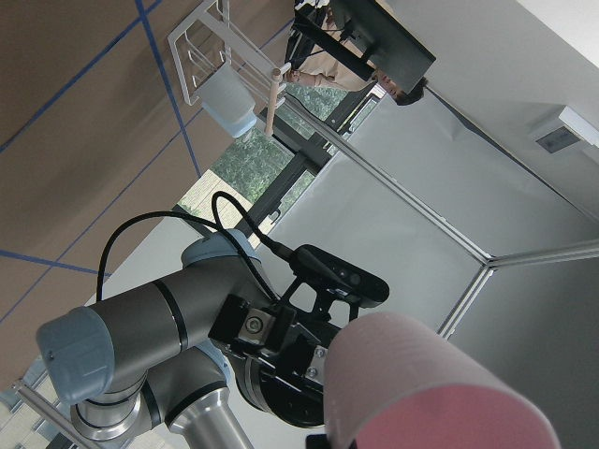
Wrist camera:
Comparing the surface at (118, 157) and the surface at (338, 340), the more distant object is the surface at (118, 157).
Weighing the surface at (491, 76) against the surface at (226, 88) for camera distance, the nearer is the surface at (226, 88).
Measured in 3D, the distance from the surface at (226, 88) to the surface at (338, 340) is 23 in.
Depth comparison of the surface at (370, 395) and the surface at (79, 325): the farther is the surface at (79, 325).
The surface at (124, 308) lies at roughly 16 in from the camera.
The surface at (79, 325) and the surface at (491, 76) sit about 107 in from each other.
